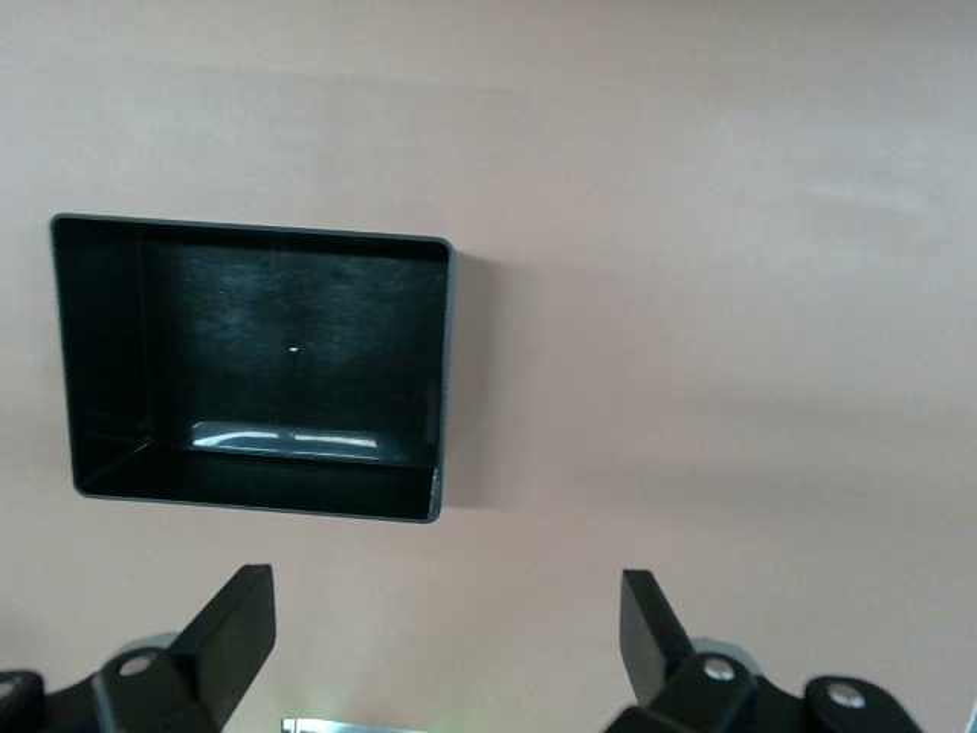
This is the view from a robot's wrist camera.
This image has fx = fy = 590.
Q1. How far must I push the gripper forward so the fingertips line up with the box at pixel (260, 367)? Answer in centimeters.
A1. approx. 40cm

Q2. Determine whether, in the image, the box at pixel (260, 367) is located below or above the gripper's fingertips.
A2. above

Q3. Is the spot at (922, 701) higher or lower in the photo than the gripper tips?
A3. lower

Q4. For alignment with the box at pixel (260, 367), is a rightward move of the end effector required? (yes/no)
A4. no

